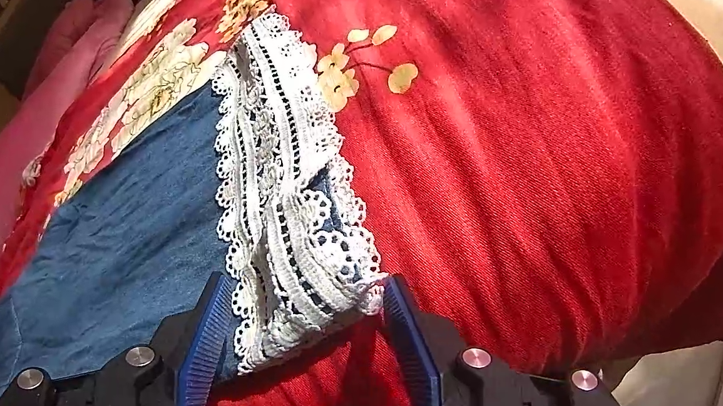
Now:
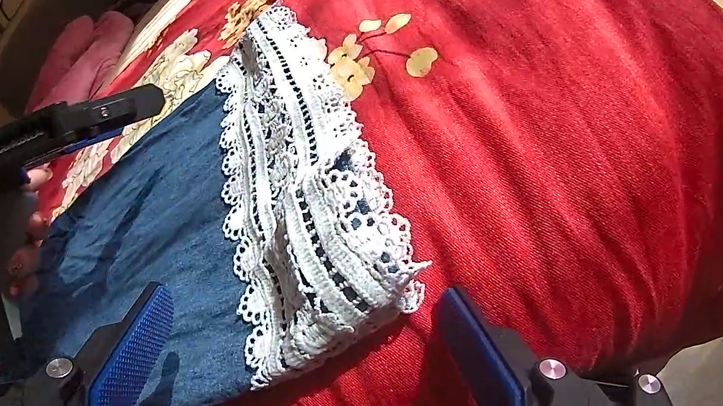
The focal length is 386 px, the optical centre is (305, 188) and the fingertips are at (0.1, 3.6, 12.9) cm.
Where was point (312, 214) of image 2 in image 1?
[288, 227]
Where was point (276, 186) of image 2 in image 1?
[264, 194]
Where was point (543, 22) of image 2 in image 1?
[519, 47]
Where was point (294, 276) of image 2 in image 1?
[272, 281]
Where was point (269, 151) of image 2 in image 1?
[259, 160]
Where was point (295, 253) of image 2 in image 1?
[273, 261]
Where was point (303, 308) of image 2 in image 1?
[278, 308]
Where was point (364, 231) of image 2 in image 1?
[328, 247]
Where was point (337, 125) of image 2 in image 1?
[319, 140]
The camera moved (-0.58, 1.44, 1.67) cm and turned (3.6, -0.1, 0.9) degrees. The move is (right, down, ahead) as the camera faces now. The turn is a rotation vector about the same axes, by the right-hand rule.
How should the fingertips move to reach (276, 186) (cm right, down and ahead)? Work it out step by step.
Same point in image 1: (264, 194)
Lens distortion: small
Without the rotation = (264, 194) rotated by (-3.6, 0.1, -0.9) degrees = (265, 219)
Shift in y = 219 - 186 = 33 px
Pixels from centre = 219 - 188 = 31 px
Depth = (focal length * move down - pixels from centre * move ahead) / shift = (386 * 1.44 - 31 * 1.67) / 33 = (555.84 - 51.77) / 33 = 504.07 / 33 = 15.3 cm
Right of the camera = (x - centre x) * depth / focal length = (276 - 305) * 15.3 / 386 = -1.1 cm
Down from the camera = (y - centre y) * depth / focal length = (186 - 188) * 15.3 / 386 = -0.1 cm
Offset = (right, down, depth) - fingertips = (-1.1, -0.1, 15.3) - (0.1, 3.6, 12.9) = (-1.2, -3.7, 2.4) cm
Would the fingertips close on that exact spot? no
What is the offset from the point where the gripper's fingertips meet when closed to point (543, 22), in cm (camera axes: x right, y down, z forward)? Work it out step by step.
Same point in image 1: (519, 47)
Lens distortion: too large to triangulate
Depth ≈ 12.4 cm
Right of the camera ≈ 9.6 cm
Down from the camera ≈ -6.7 cm
Offset = (right, down, depth) - fingertips = (9.6, -6.7, 12.4) - (0.1, 3.6, 12.9) = (9.5, -10.3, -0.5) cm
Would the fingertips close on that exact spot? no
